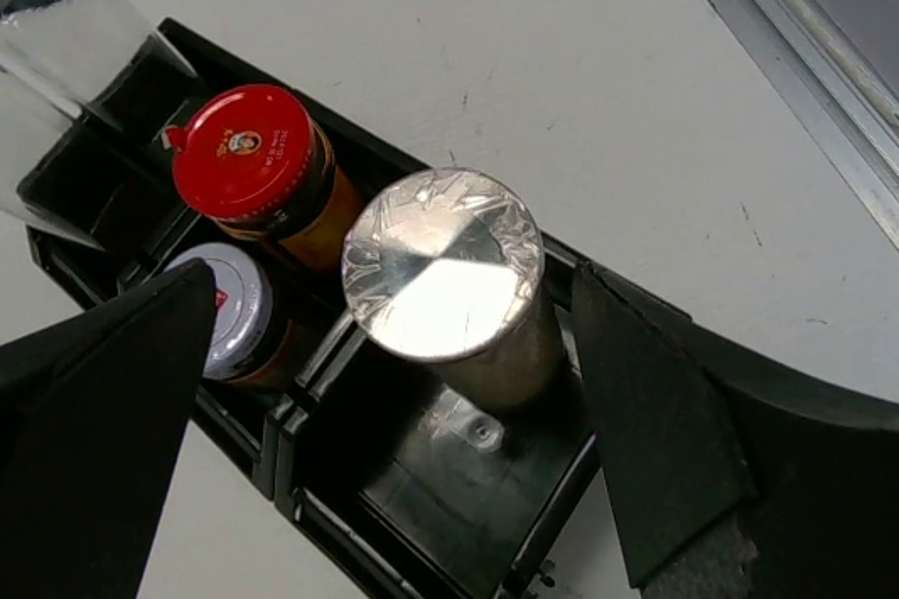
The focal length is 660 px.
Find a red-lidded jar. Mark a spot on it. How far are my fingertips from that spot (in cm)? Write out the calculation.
Where the fingertips would meet: pixel (392, 277), depth ~ 14.9 cm
Red-lidded jar: pixel (257, 169), depth ~ 27.9 cm
Forward = object depth - fingertip depth = 27.9 - 14.9 = 13.0 cm
Right of the fingertips ~ -6.3 cm
Down from the fingertips ~ -3.1 cm
Distance = sqrt(forward**2 + right**2 + down**2) = sqrt(13.0**2 + (-6.3)**2 + (-3.1)**2) = 14.8 cm
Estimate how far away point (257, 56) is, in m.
0.497
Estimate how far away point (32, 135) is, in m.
0.316
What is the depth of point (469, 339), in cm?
20.7
